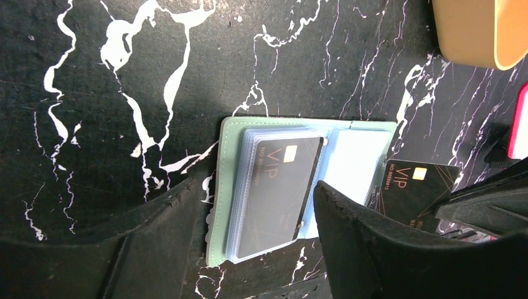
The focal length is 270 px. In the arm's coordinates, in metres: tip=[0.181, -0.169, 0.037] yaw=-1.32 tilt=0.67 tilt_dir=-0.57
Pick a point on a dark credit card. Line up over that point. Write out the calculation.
Dark credit card: at (416, 185)
Where the gripper would land: (247, 176)
Error right in the image ≈ 0.144 m
Error up in the image ≈ -0.038 m
Image right, in the arm's axes = (cos(yaw), sin(yaw)) = (cos(-1.32), sin(-1.32)) = (0.248, -0.969)
Image up, in the arm's axes = (-sin(yaw), cos(yaw)) = (0.969, 0.248)
Move = error right · image right + error up · image up = 0.144 · (0.248, -0.969) + (-0.038) · (0.969, 0.248) = (-0.001, -0.149) m
New position = tip + move = (0.181, -0.169) + (-0.001, -0.149) = (0.180, -0.318) m
Length of the move = √((-0.001)² + (-0.149)²) = 0.149 m
Lined up before moving (within 0.02 m)? 0.149 ≥ 0.02, so no
